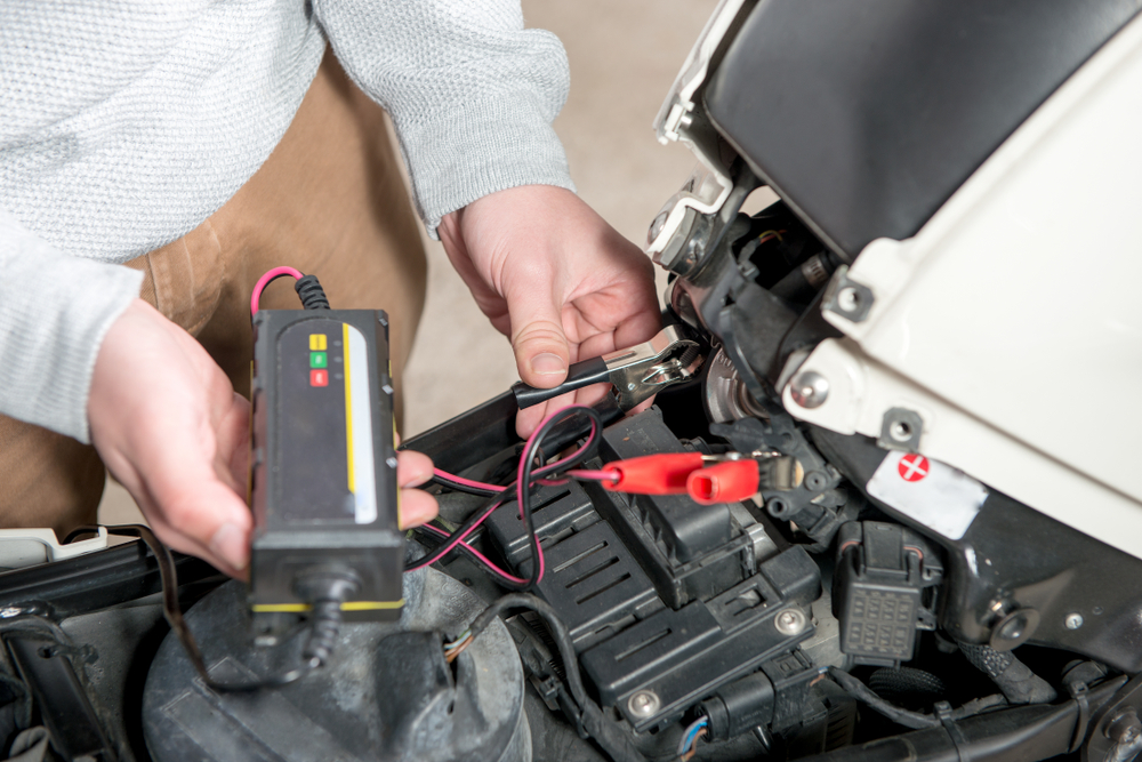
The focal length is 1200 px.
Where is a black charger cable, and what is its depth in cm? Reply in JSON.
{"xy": [308, 588], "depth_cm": 56.8}
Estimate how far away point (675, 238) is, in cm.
66.3
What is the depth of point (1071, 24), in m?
0.54
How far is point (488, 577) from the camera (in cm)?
71.0
